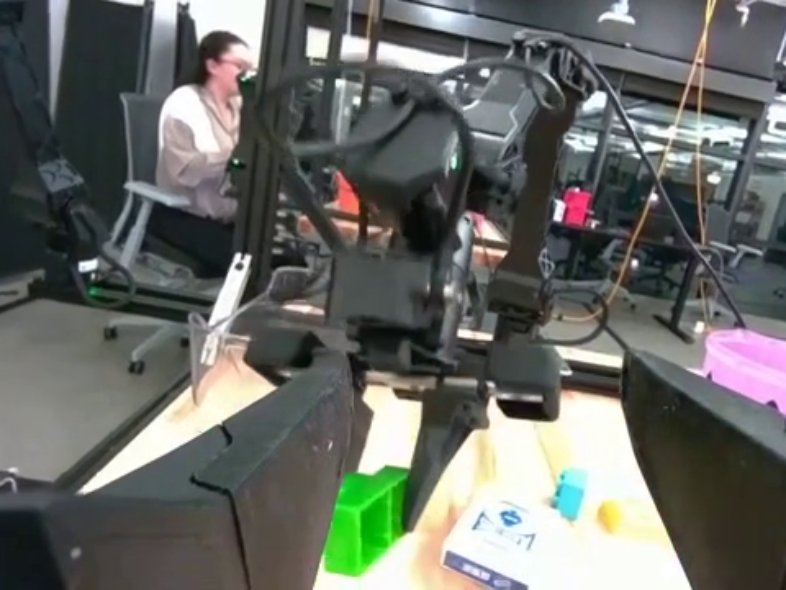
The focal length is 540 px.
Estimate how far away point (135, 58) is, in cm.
338.7
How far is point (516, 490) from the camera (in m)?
0.480
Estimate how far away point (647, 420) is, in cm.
9.5
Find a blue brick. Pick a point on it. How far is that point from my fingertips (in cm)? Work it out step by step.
Where the fingertips would meet: at (499, 381), depth ≈ 10.9 cm
Blue brick: at (569, 499), depth ≈ 45.5 cm
Forward = object depth - fingertip depth = 45.5 - 10.9 = 34.6 cm
Right of the fingertips ≈ 9.3 cm
Down from the fingertips ≈ 16.0 cm
Total distance = sqrt(forward^2 + right^2 + down^2) = sqrt(34.6^2 + 9.3^2 + 16.0^2) = 39.2 cm
